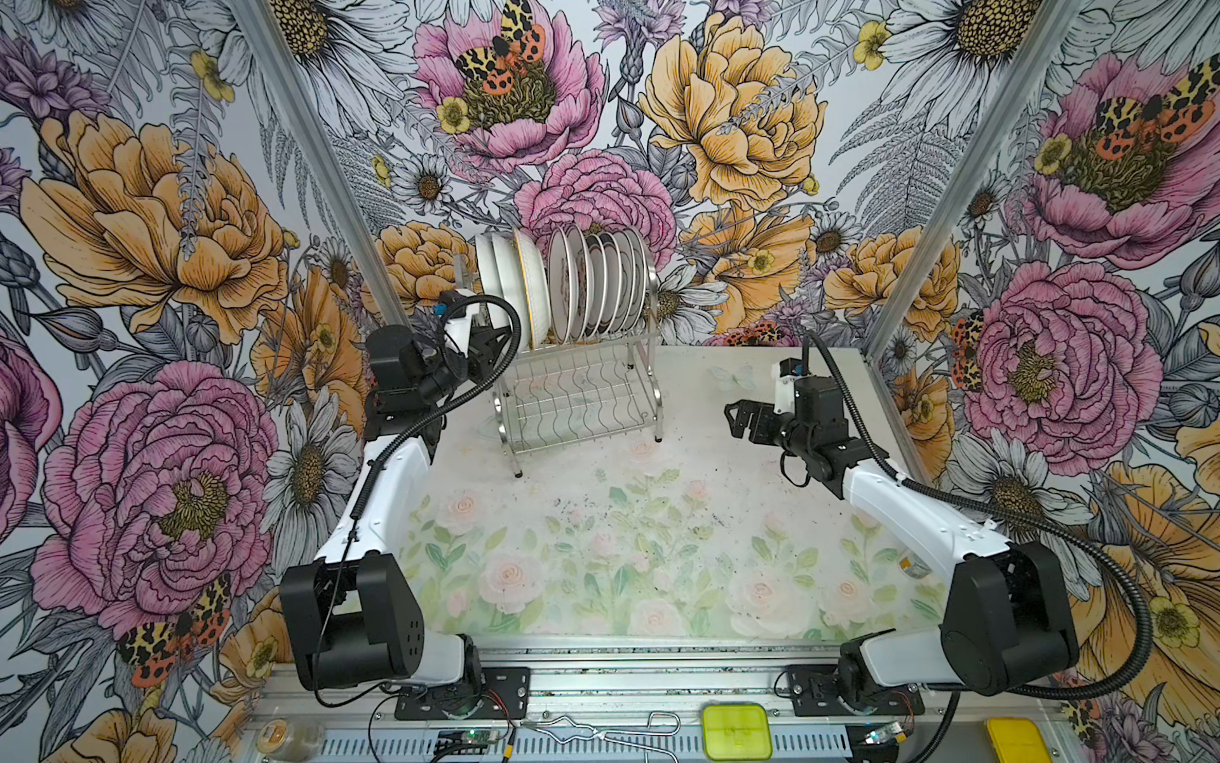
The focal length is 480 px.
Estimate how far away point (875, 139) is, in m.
0.89
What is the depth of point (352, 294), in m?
1.01
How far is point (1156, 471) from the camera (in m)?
0.62
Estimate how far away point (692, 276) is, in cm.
111.4
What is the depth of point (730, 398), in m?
1.11
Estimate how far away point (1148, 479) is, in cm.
62.2
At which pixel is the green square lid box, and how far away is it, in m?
(744, 724), 0.728 m
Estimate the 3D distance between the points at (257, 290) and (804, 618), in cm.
103.4
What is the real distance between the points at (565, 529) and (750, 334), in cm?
68.3
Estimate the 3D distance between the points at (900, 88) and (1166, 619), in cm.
85.7
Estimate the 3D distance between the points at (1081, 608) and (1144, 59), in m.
0.75
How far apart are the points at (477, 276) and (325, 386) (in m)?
0.44
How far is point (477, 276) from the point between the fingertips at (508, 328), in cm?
9.6
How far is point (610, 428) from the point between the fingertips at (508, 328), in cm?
34.6
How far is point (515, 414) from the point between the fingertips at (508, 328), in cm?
34.8
